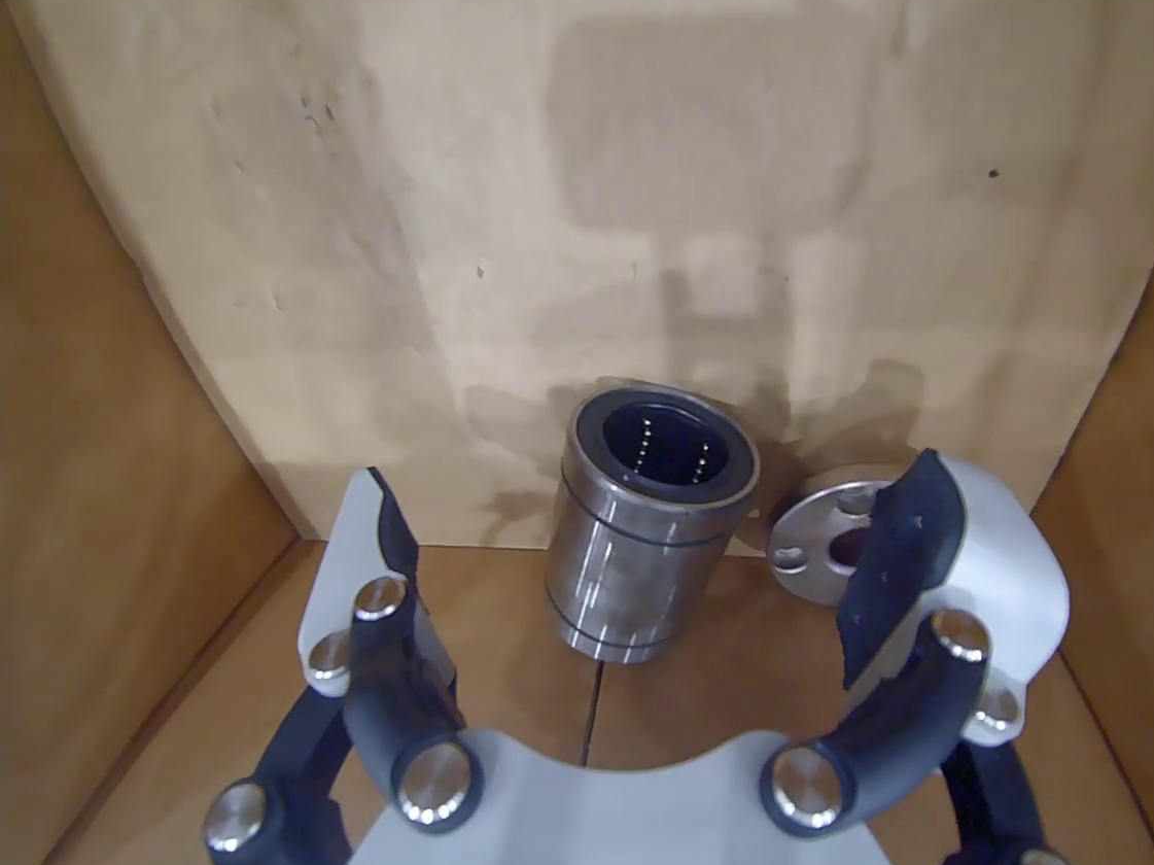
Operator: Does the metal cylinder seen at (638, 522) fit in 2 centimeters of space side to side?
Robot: No.
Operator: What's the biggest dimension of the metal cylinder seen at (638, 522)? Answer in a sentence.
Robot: I make the metal cylinder seen at (638, 522) about 8 centimeters.
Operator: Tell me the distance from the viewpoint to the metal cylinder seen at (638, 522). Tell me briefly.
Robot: About 11 centimeters.
